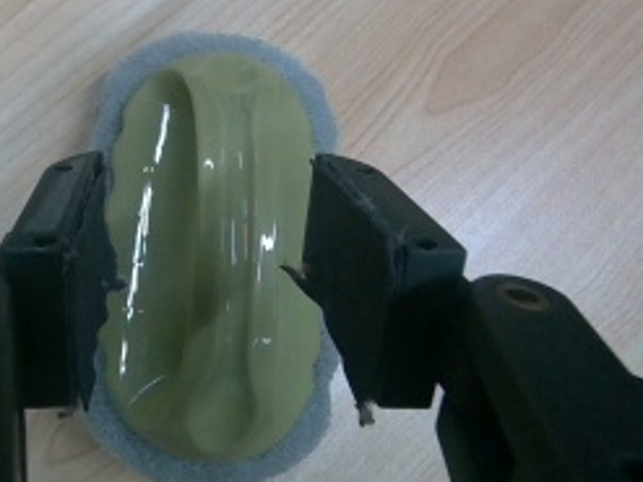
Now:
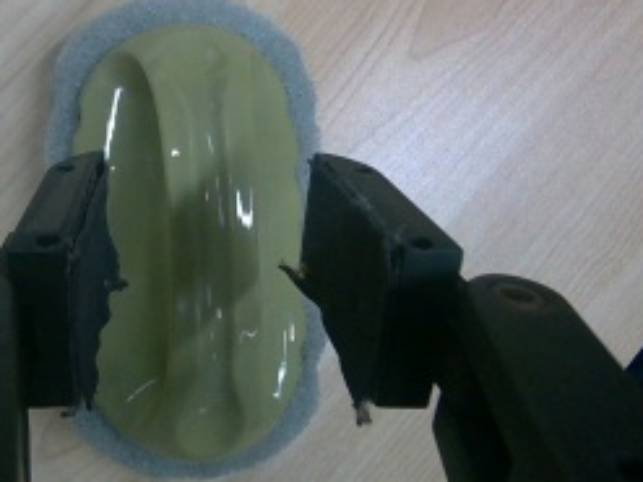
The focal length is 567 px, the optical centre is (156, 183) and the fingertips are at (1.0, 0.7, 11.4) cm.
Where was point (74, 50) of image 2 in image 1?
[121, 72]
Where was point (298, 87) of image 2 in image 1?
[321, 120]
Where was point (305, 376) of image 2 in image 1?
[317, 393]
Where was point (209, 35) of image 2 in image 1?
[243, 65]
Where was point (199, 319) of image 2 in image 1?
[215, 323]
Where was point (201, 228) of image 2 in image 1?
[226, 237]
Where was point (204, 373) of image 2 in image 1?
[216, 376]
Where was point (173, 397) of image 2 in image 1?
[183, 397]
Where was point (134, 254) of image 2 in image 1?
[161, 260]
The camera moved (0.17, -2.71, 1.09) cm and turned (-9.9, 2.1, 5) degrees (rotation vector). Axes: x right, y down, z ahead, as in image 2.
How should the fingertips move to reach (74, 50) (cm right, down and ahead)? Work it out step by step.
Same point in image 1: (121, 72)
Lens distortion: small
Without the rotation = (121, 72) rotated by (9.9, -2.1, -5) degrees = (83, -30)
Shift in y = -30 - 50 = -80 px
Pixels from centre = -30 - 183 = -213 px
Depth = (focal length × move down - pixels from centre × move ahead) / shift = (567 × (-2.71) - (-213) × 1.09) / (-80) = (-1536.57 - (-232.17)) / (-80) = -1304.4 / (-80) = 16.3 cm
Right of the camera = (x - centre x) × depth / focal length = (74 - 156) × 16.3 / 567 = -2.4 cm
Down from the camera = (y - centre y) × depth / focal length = (50 - 183) × 16.3 / 567 = -3.8 cm
Offset = (right, down, depth) - fingertips = (-2.4, -3.8, 16.3) - (1.0, 0.7, 11.4) = (-3.4, -4.5, 4.9) cm
Is that point where the fingertips would close? no
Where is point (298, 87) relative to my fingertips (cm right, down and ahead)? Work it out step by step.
Same point in image 1: (321, 120)
Lens distortion: small
Without the rotation = (321, 120) rotated by (9.9, -2.1, -5) degrees = (294, 5)
Shift in y = 5 - 87 = -82 px
Pixels from centre = 5 - 183 = -178 px
Depth = (focal length × move down - pixels from centre × move ahead) / shift = (567 × (-2.71) - (-178) × 1.09) / (-82) = (-1536.57 - (-194.02)) / (-82) = -1342.55 / (-82) = 16.4 cm
Right of the camera = (x - centre x) × depth / focal length = (298 - 156) × 16.4 / 567 = 4.1 cm
Down from the camera = (y - centre y) × depth / focal length = (87 - 183) × 16.4 / 567 = -2.8 cm
Offset = (right, down, depth) - fingertips = (4.1, -2.8, 16.4) - (1.0, 0.7, 11.4) = (3.1, -3.5, 5.0) cm
Is that point where the fingertips would close? no
